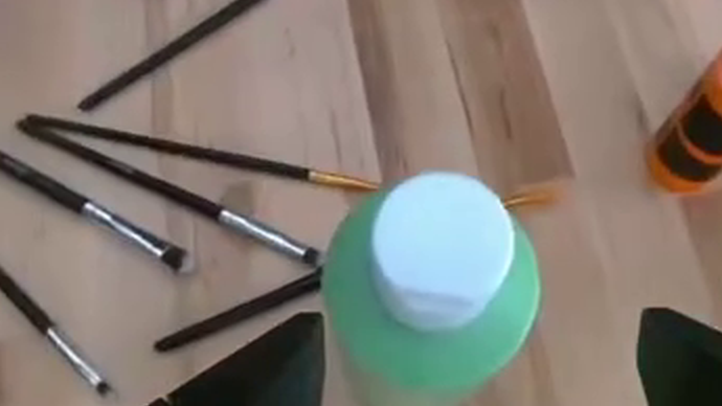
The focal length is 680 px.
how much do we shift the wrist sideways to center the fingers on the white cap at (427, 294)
Left by 11 millimetres
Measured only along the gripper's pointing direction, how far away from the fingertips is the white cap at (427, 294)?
20 millimetres
